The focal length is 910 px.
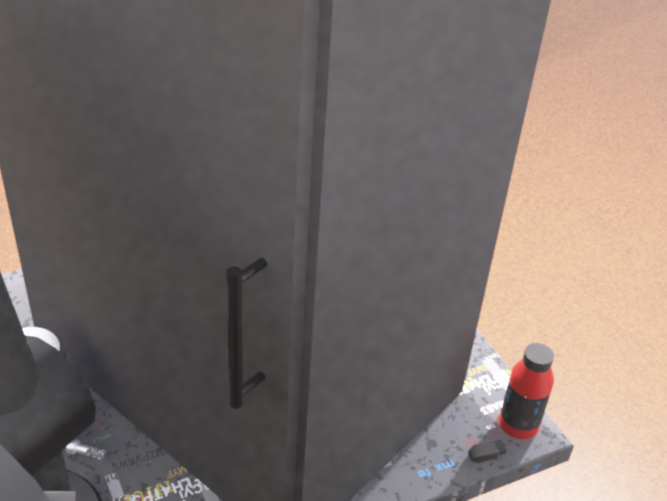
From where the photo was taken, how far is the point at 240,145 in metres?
0.616

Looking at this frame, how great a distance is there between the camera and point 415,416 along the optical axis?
3.157 feet

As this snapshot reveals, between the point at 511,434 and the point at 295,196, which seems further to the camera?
the point at 511,434

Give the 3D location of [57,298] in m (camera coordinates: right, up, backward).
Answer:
(-0.294, -0.051, -0.958)

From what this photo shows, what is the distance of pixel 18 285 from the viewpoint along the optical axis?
3.731 ft

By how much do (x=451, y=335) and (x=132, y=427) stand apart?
35.6 centimetres

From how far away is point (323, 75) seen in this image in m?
0.552

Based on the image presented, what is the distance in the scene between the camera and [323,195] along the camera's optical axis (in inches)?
23.98

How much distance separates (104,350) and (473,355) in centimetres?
43.4

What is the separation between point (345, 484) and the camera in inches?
35.36

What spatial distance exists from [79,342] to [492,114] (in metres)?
0.504

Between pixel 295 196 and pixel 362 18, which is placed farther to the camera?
pixel 295 196

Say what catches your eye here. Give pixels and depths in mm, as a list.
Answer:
- bottle (527, 393): 955 mm
- bolt (84, 450): 938 mm
- plug (486, 451): 968 mm

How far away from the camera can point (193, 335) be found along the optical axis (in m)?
0.790

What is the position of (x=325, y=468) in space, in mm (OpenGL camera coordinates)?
(-8, -200, -837)

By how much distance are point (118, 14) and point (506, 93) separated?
1.056 feet

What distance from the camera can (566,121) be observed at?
2.668 metres

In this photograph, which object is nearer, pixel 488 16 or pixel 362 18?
pixel 362 18
